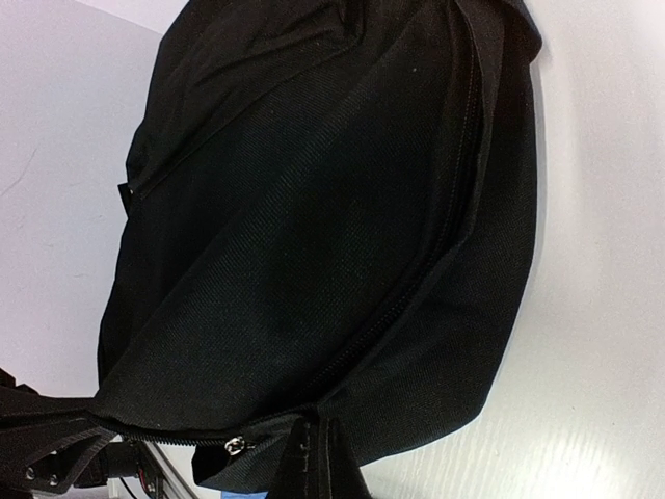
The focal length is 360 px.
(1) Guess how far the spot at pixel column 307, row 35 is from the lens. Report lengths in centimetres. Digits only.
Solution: 15.0
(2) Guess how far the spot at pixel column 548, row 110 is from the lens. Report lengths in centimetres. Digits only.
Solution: 16.4
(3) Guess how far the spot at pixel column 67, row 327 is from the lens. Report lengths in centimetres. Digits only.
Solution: 55.9
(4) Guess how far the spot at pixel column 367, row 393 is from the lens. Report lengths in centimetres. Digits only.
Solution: 14.2
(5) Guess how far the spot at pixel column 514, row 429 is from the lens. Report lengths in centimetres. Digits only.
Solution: 15.0
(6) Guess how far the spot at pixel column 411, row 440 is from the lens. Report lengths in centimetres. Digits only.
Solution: 15.1
